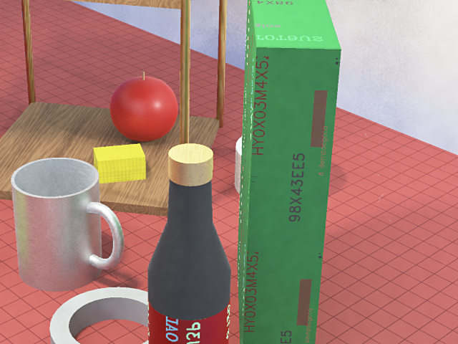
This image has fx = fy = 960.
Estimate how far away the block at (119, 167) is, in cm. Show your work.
Real size ≈ 4.1 cm
Edges: (118, 145), (121, 180)
Apparent size = √((121 - 118)² + (180 - 145)²) = 35 px
Depth = focal length · real size / apparent size = 960 · 4.1 / 35 = 112.5 cm
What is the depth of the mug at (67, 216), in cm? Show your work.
Real size ≈ 12.5 cm
Edges: (63, 158), (74, 288)
Apparent size = √((74 - 63)² + (288 - 158)²) = 130 px
Depth = focal length · real size / apparent size = 960 · 12.5 / 130 = 92.3 cm
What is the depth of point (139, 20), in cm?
167.4
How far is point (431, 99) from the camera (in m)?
1.28
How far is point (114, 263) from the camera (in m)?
0.89
